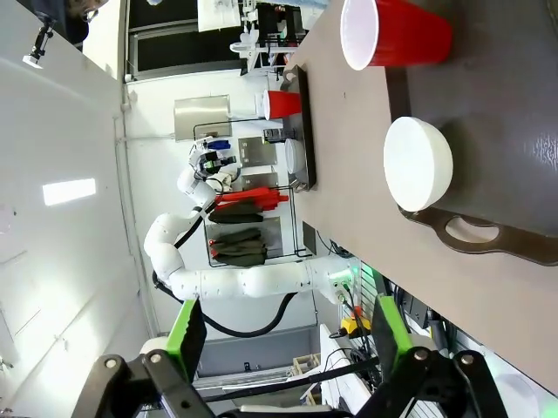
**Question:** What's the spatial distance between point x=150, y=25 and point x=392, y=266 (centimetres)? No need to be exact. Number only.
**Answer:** 401

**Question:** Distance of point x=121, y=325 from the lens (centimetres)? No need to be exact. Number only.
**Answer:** 315

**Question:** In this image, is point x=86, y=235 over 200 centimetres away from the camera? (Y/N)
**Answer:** Y

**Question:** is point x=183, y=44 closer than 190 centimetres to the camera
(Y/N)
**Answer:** N

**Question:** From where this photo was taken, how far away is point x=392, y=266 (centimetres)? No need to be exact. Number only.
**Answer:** 53

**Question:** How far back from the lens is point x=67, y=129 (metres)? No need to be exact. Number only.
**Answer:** 2.46

